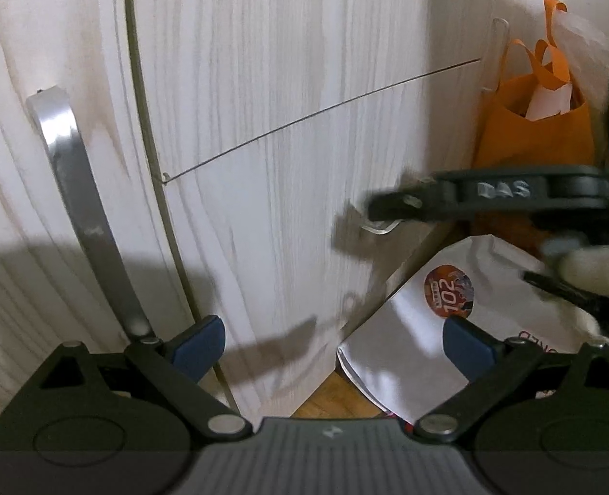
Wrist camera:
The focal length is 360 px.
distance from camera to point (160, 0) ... 9.0 cm
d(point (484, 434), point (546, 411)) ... 1.5 cm
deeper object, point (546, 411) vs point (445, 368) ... point (445, 368)
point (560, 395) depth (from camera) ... 5.8 cm
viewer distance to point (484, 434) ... 5.4 cm
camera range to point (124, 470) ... 4.7 cm
